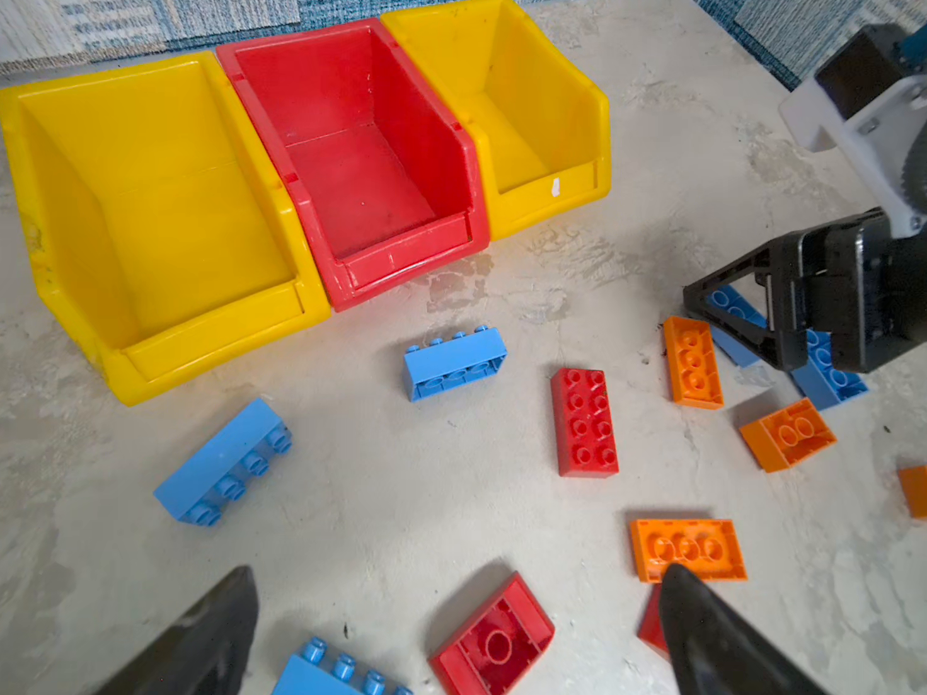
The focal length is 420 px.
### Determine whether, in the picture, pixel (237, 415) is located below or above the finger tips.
Above

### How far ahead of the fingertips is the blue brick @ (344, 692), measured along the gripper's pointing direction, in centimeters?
About 3.9 centimeters

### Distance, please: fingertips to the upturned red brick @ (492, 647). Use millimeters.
About 150 millimeters

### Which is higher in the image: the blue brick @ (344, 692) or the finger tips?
The finger tips

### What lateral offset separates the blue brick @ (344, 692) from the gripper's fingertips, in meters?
Left by 0.051 meters

